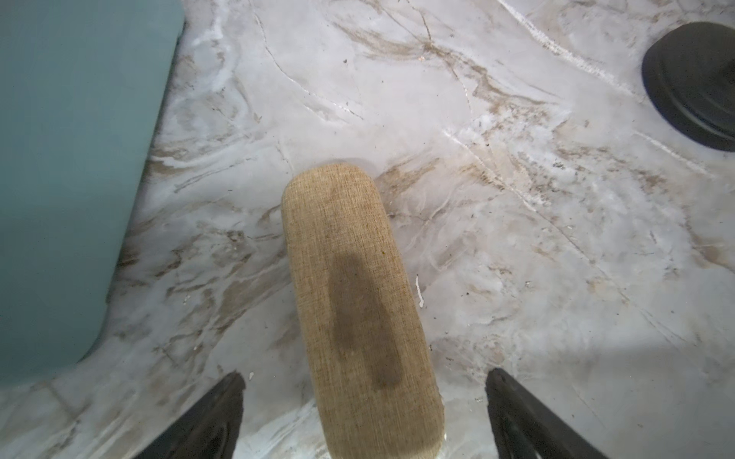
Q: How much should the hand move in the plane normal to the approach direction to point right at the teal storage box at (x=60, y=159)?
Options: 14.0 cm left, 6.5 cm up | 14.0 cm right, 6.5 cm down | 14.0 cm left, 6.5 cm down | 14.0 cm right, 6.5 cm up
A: 14.0 cm left, 6.5 cm up
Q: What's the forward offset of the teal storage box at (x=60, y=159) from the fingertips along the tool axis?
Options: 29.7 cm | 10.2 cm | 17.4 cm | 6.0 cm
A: 6.0 cm
